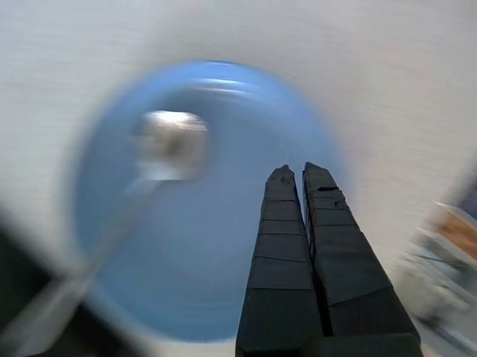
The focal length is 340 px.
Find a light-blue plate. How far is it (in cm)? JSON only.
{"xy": [167, 290], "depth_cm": 24.5}
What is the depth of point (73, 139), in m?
0.28
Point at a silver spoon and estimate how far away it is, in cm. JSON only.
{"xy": [172, 140], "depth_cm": 24.5}
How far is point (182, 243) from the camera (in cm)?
25.6
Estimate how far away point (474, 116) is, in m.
0.25
